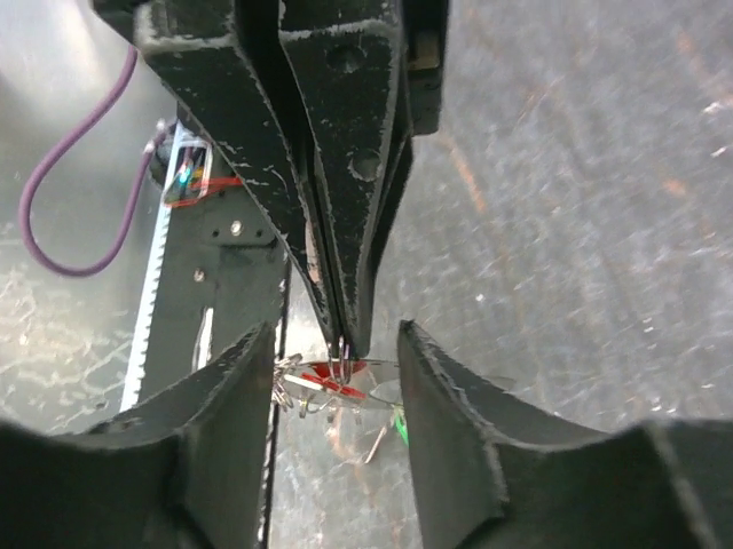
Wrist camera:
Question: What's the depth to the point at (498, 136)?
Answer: 0.468 m

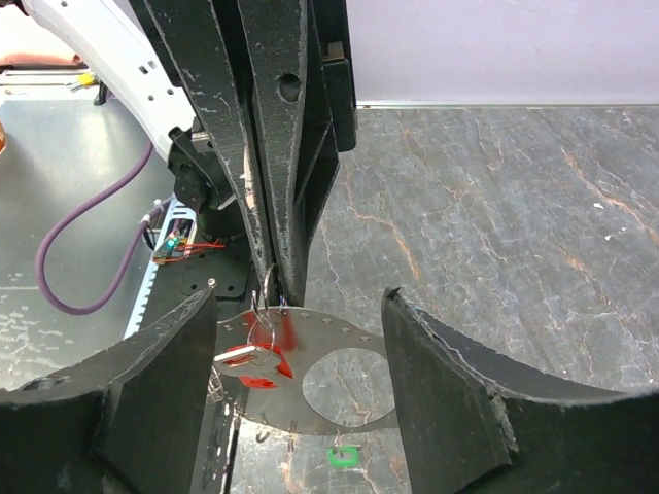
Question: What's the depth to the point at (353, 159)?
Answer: 0.586 m

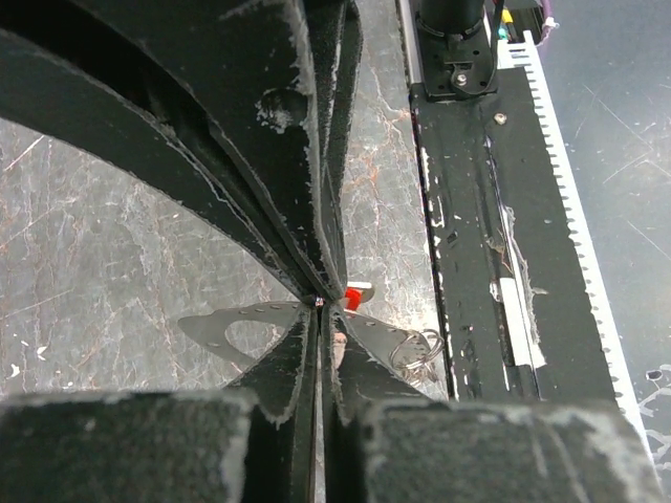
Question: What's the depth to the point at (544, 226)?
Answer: 0.382 m

